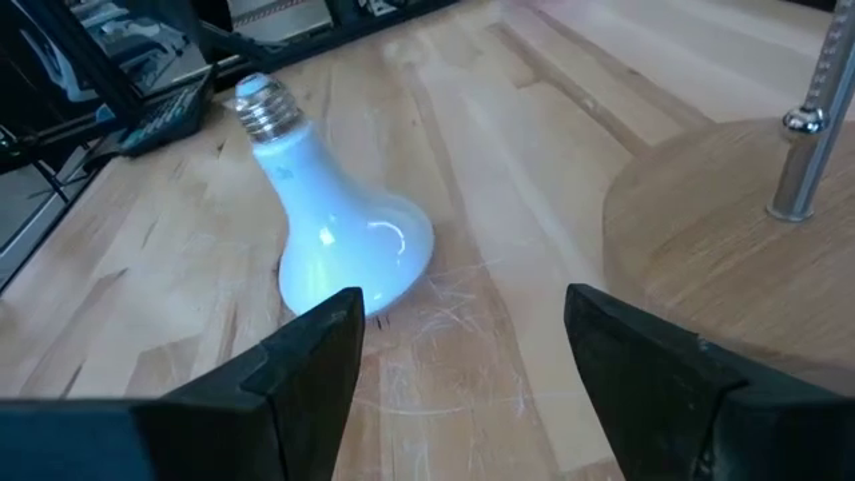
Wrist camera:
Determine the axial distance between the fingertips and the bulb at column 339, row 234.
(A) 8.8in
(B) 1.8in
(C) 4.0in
(C) 4.0in
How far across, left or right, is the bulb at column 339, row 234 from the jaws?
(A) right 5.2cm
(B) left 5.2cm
(B) left 5.2cm
